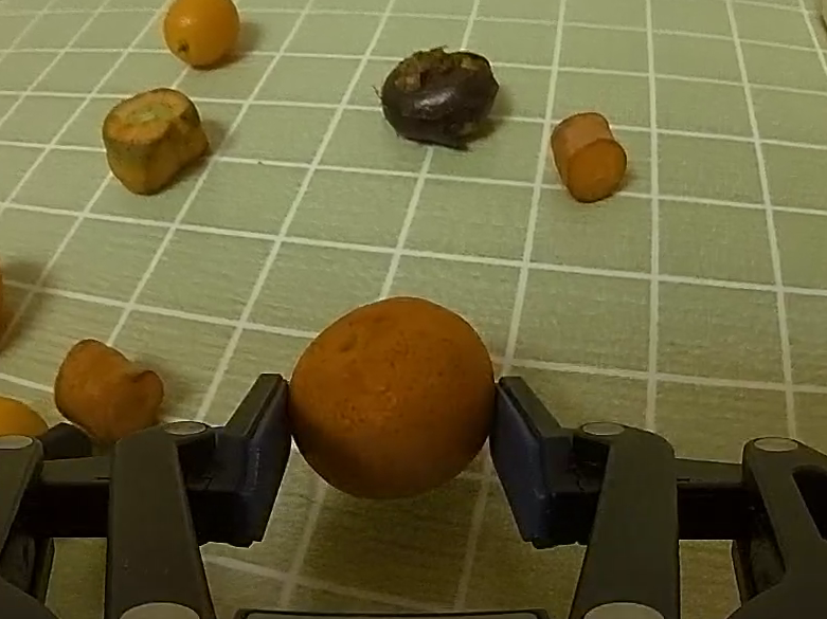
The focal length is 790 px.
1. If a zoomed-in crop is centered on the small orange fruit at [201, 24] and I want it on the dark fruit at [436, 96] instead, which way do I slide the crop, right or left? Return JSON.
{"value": "right"}
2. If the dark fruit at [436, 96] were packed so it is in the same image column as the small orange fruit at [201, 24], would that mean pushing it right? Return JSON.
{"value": "no"}
